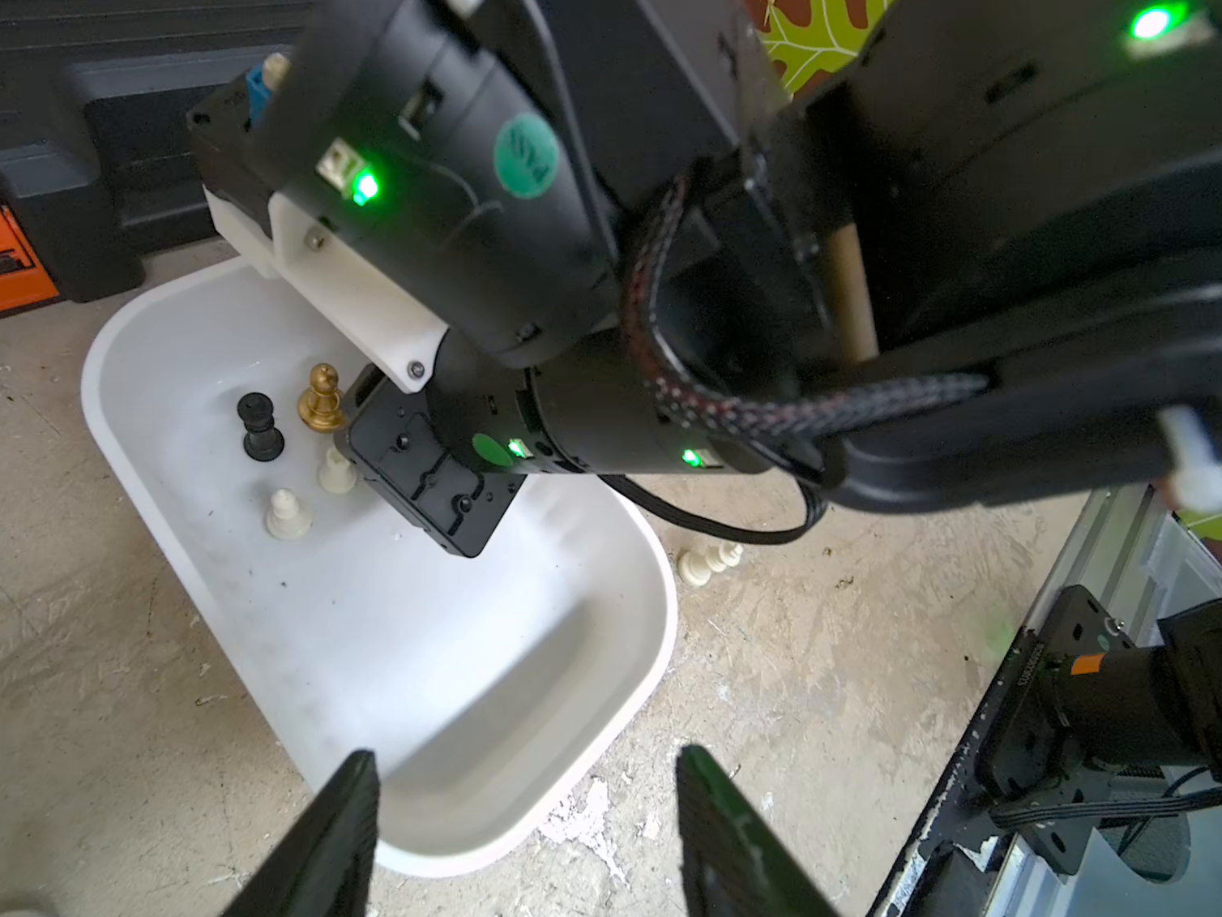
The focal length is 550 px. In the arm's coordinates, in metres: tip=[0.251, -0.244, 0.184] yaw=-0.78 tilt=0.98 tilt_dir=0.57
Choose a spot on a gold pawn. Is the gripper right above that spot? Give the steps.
Gold pawn: at (322, 413)
Where the gripper would land: (416, 772)
Error right in the picture ~ -0.065 m
Error up in the picture ~ 0.152 m
Picture right, in the arm's axes = (cos(yaw), sin(yaw)) = (cos(-0.78), sin(-0.78)) = (0.711, -0.703)
Picture up, in the arm's axes = (-sin(yaw), cos(yaw)) = (0.703, 0.711)
Move = error right * picture right + error up * picture up = -0.065 * (0.711, -0.703) + 0.152 * (0.703, 0.711) = (0.061, 0.154) m
New position = tip + move = (0.251, -0.244) + (0.061, 0.154) = (0.312, -0.090) m
Distance to move = sqrt(0.061**2 + 0.154**2) = 0.166 m
Lined up (within 0.02 m)? 0.166 >= 0.02, so no
